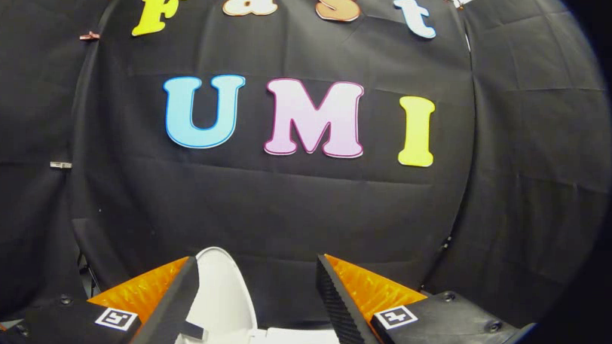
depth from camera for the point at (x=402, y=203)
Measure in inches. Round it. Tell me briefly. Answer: That's 36 inches.
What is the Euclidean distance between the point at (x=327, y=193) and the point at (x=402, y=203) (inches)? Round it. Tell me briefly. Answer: About 12 inches, straight-line.
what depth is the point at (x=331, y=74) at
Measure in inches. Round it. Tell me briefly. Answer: It's 34 inches away.
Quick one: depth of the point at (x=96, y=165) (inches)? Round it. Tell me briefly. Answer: The camera is 31 inches from the point at (x=96, y=165).
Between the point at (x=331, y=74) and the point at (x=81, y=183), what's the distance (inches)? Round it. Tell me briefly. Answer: Close to 47 inches.
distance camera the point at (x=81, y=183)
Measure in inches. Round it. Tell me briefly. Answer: Roughly 30 inches from the viewpoint.
